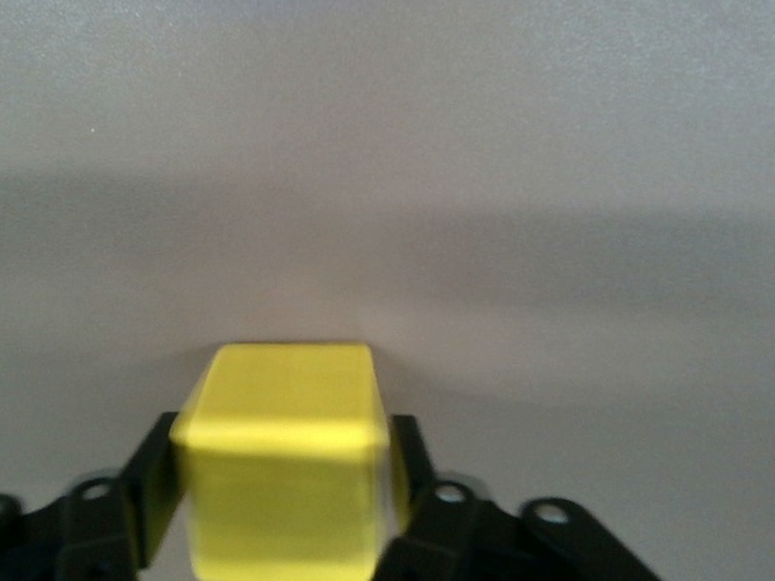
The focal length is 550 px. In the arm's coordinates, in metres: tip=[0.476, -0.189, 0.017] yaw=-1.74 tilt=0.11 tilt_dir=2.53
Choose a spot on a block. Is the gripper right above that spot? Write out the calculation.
Block: at (279, 436)
Going straight down, the gripper lands at: (292, 443)
Error right in the picture ~ 0.001 m
Error up in the picture ~ 0.020 m
Picture right, in the arm's axes = (cos(yaw), sin(yaw)) = (cos(-1.74), sin(-1.74)) = (-0.168, -0.986)
Picture up, in the arm's axes = (-sin(yaw), cos(yaw)) = (0.986, -0.168)
Move = error right * picture right + error up * picture up = 0.001 * (-0.168, -0.986) + 0.020 * (0.986, -0.168) = (0.020, -0.004) m
Target = tip + move = (0.476, -0.189) + (0.020, -0.004) = (0.496, -0.193) m
Distance to move = sqrt(0.020**2 + (-0.004)**2) = 0.02040 m
Lined up (within 0.02 m)? 0.02040 >= 0.02, so no
